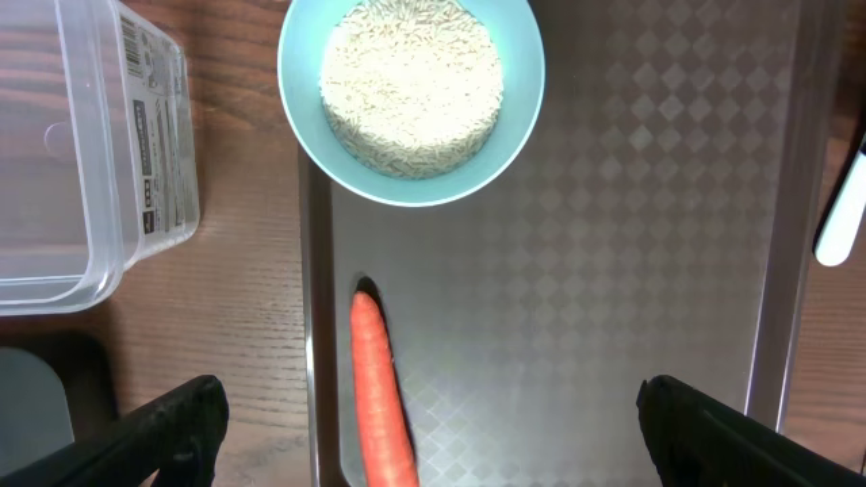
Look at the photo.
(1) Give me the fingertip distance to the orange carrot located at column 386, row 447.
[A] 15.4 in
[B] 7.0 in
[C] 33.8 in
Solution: B
